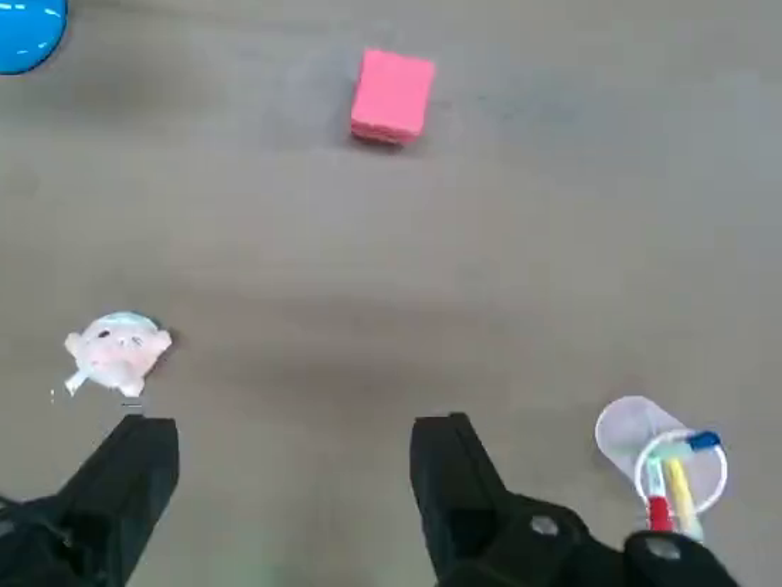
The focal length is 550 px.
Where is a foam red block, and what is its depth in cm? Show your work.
Position in the image: (395, 82)
Edge pixels: (355, 91), (426, 105)
Apparent size = √((426 − 355)² + (105 − 91)²) = 72 px
True size ≈ 6.1 cm
Depth = focal length × true size ÷ apparent size = 550 × 6.1 ÷ 72 = 46.6 cm
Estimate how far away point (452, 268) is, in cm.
60.9
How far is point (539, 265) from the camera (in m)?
0.608
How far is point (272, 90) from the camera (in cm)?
58.3
